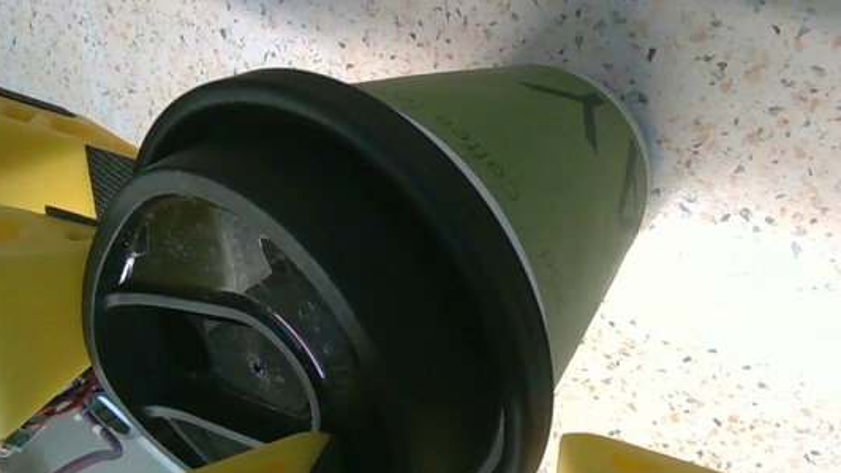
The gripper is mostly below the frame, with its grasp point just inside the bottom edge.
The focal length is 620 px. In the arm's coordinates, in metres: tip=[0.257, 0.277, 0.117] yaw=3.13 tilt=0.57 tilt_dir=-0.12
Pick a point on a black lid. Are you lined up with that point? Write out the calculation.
Black lid: at (326, 321)
Spot straight below the gripper: (447, 462)
Error right in the picture ~ -0.012 m
Error up in the picture ~ 0.026 m
Picture right, in the arm's axes = (cos(yaw), sin(yaw)) = (cos(3.13), sin(3.13)) = (-1.000, 0.012)
Picture up, in the arm's axes = (-sin(yaw), cos(yaw)) = (-0.012, -1.000)
Move = error right * picture right + error up * picture up = -0.012 * (-1.000, 0.012) + 0.026 * (-0.012, -1.000) = (0.012, -0.026) m
New position = tip + move = (0.257, 0.277) + (0.012, -0.026) = (0.269, 0.251) m
Distance to move = sqrt(0.012**2 + (-0.026)**2) = 0.029 m
Lined up (within 0.02 m)? 0.029 >= 0.02, so no
